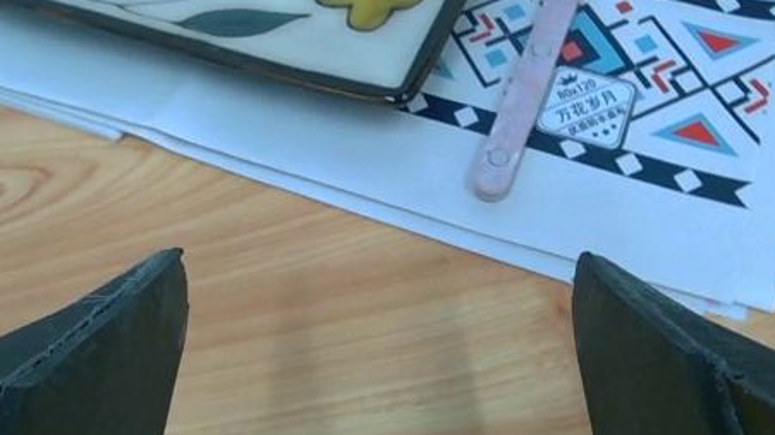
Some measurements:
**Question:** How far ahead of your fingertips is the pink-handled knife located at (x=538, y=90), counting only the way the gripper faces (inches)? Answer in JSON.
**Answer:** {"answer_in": 3.8}

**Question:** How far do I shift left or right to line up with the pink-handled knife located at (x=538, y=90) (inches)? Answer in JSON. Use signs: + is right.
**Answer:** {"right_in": 2.0}

